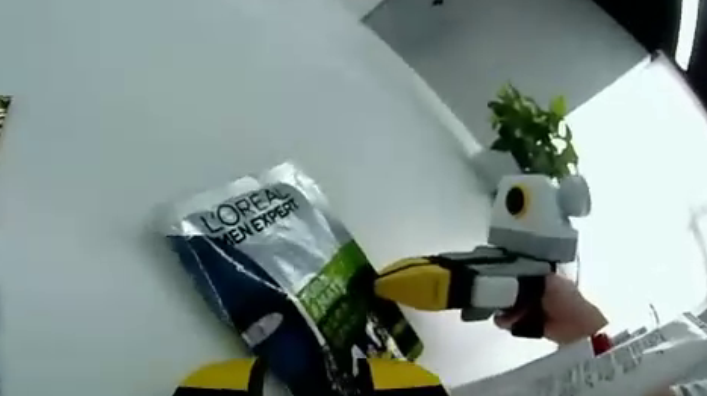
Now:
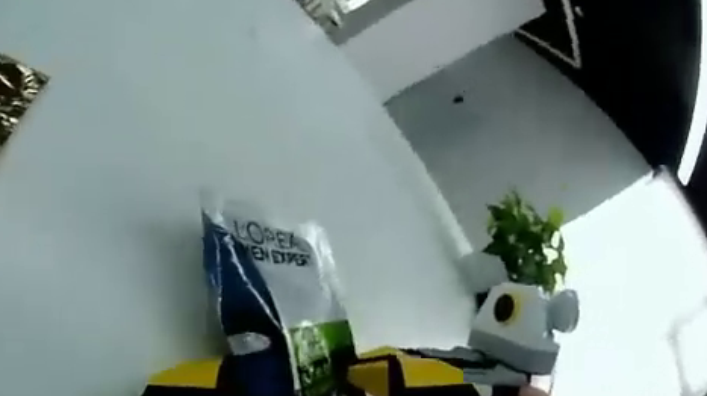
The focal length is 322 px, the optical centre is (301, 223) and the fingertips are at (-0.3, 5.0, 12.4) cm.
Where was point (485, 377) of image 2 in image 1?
[508, 270]
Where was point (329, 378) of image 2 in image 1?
[353, 310]
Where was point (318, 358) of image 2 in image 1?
[335, 301]
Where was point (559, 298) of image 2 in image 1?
[568, 185]
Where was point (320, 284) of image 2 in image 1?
[313, 219]
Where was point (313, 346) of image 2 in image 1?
[325, 293]
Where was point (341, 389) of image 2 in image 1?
[371, 308]
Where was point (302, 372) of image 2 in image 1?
[322, 325]
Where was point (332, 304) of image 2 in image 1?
[332, 232]
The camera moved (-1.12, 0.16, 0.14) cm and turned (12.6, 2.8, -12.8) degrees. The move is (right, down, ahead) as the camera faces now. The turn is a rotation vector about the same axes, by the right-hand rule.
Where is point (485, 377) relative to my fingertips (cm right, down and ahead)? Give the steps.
Match in image 1: (508, 270)
Lens distortion: too large to triangulate
Depth by eye ≈ 17.0 cm
Right of the camera ≈ 12.2 cm
Down from the camera ≈ 10.2 cm
From the fingertips = (right, down, depth) - fingertips = (12.2, 10.2, 17.0) - (-0.3, 5.0, 12.4) = (12.5, 5.2, 4.6) cm
If I closed now, would that point be between the fingertips? no
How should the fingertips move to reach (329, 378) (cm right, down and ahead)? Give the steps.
Match in image 1: (353, 310)
Lens distortion: too large to triangulate
Depth by eye ≈ 14.9 cm
Right of the camera ≈ 1.4 cm
Down from the camera ≈ 7.9 cm
From the fingertips = (right, down, depth) - fingertips = (1.4, 7.9, 14.9) - (-0.3, 5.0, 12.4) = (1.7, 2.9, 2.5) cm
If I closed now, would that point be between the fingertips? no
